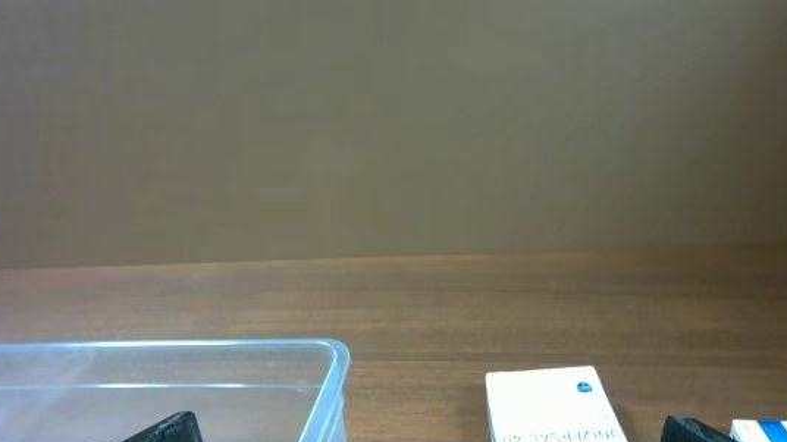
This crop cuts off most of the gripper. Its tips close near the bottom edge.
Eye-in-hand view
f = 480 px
The Euclidean distance from the gripper fingertips to the container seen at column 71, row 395 is 13.4 in.
